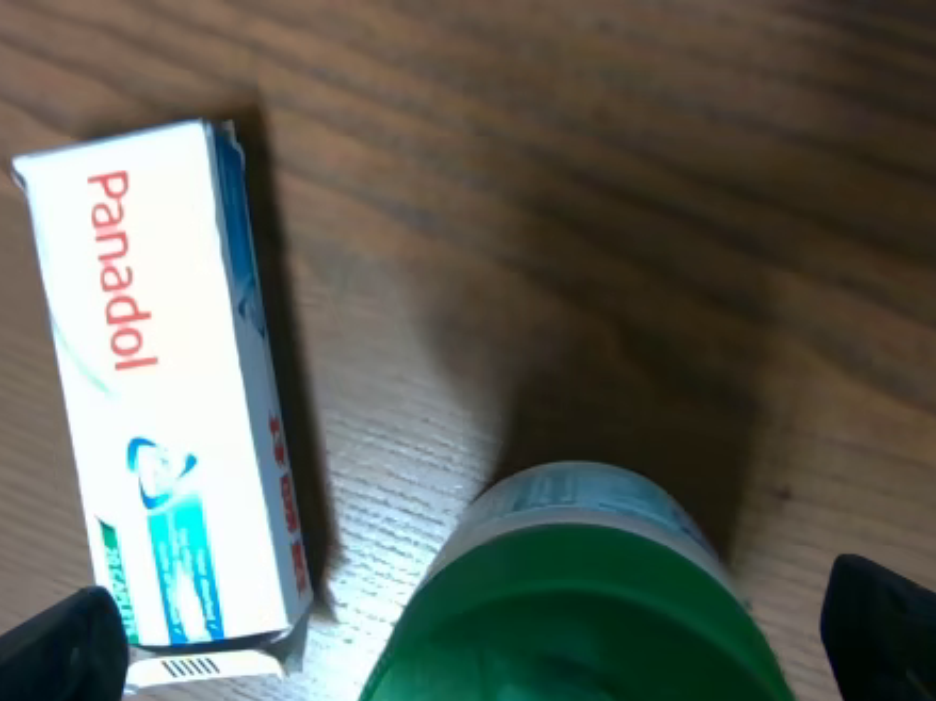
Work out how long the box is. Report lengths in cm. Tell me briefly.
I'd say 13.1 cm.
Estimate the box's real width, not how big it looks in the image. Report lengths in cm. Tell me briefly.
Looks like 4.8 cm.
How far off is the green-lidded container from whoever took this picture? Report lengths in cm. Tell me briefly.
It's about 8.9 cm away.
So how far away from us is the box in this picture? Report lengths in cm. Tell me briefly.
15.9 cm.
